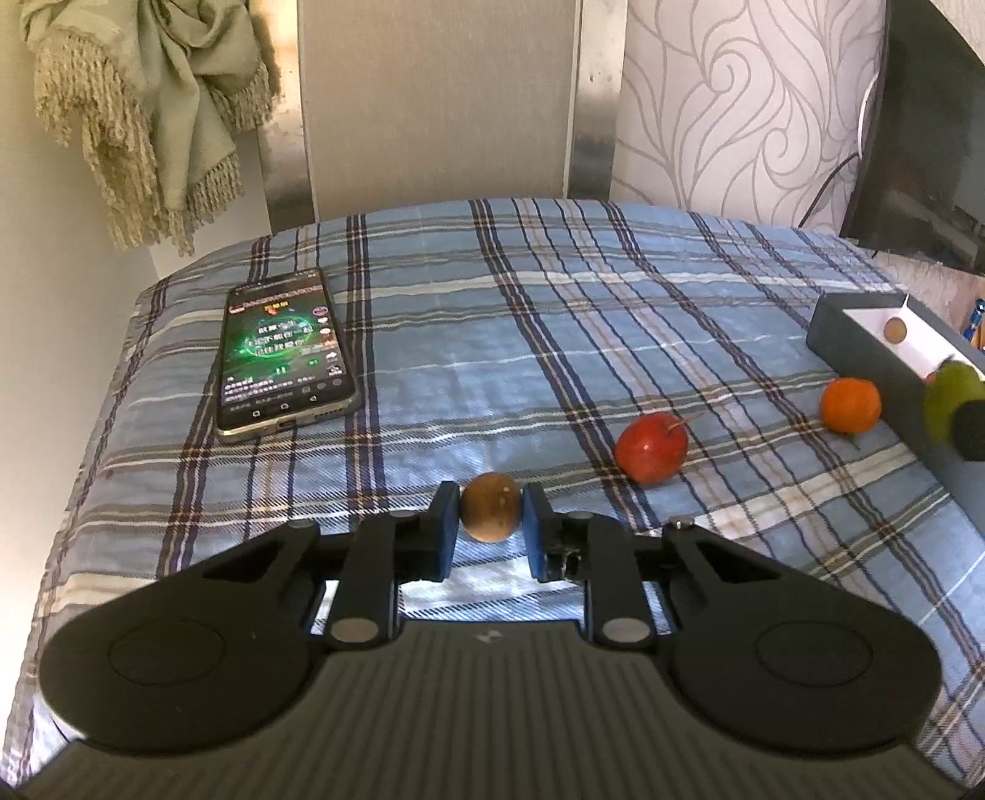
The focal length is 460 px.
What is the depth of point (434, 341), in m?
0.269
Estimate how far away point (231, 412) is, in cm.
20.7
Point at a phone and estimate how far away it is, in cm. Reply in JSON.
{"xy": [285, 373], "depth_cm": 23.0}
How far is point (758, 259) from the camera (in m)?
0.406
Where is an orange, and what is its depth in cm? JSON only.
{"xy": [849, 401], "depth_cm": 20.0}
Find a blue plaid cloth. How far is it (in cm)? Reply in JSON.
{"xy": [511, 334], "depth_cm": 27.5}
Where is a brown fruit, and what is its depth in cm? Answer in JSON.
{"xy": [490, 498], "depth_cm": 14.2}
